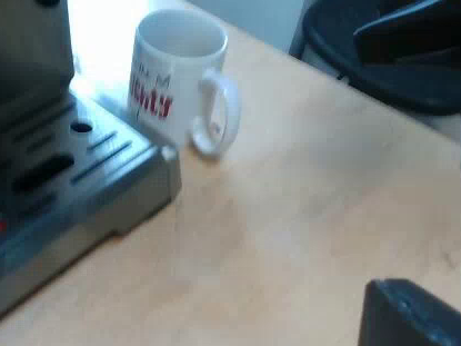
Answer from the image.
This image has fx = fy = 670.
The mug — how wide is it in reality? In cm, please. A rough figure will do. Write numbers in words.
Nine centimetres.
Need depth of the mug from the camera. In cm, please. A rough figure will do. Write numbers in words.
Fifty-six centimetres.
